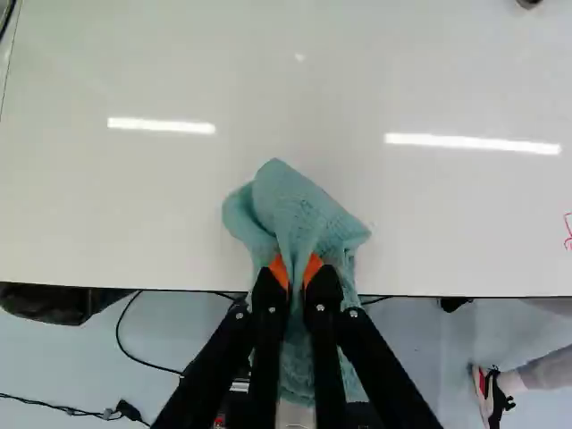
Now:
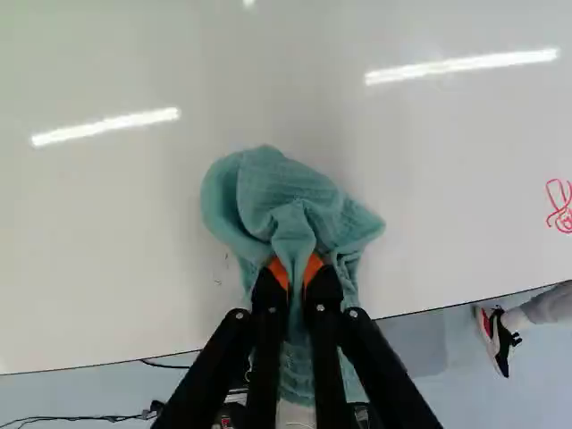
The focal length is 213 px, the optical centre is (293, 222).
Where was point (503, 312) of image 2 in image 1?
[499, 373]
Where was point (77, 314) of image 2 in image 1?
[187, 239]
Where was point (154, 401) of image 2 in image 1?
[121, 401]
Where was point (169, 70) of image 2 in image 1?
[319, 78]
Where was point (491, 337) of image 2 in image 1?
[485, 396]
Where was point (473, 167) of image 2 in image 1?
[517, 191]
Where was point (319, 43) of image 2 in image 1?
[423, 86]
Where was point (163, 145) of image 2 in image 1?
[300, 125]
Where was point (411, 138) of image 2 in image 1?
[477, 160]
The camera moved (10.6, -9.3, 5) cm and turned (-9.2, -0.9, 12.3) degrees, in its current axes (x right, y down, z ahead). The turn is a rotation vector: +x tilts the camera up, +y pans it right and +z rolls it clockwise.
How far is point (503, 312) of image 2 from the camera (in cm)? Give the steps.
Match in image 1: (499, 373)
Lens distortion: too large to triangulate
Depth by eye ≈ 94.2 cm
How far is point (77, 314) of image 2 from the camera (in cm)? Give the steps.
Match in image 1: (187, 239)
Lens distortion: too large to triangulate
Depth by eye ≈ 22.4 cm
